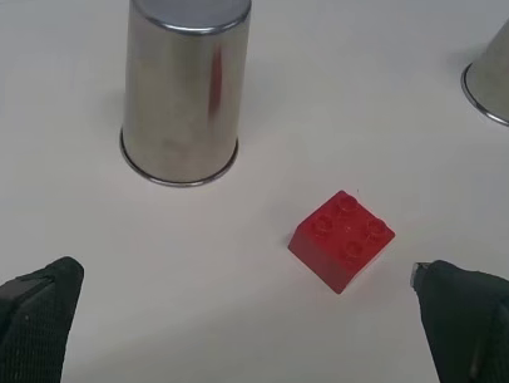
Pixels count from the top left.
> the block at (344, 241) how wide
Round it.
4 centimetres
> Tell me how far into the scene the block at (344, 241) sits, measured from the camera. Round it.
21 centimetres
